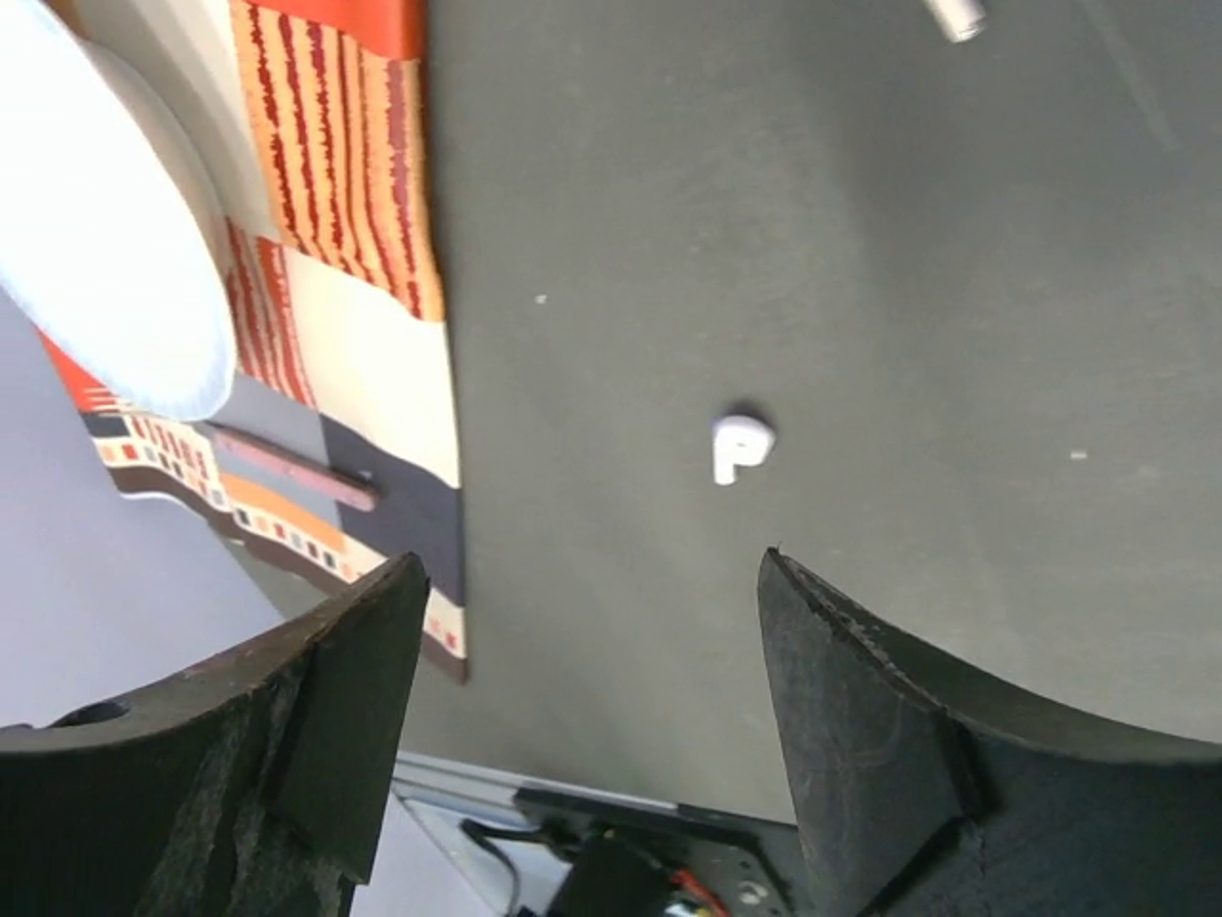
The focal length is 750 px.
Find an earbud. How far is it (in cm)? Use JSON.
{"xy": [745, 440], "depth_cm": 23.6}
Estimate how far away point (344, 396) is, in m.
0.35
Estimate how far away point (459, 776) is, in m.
0.57
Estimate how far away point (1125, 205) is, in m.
0.16
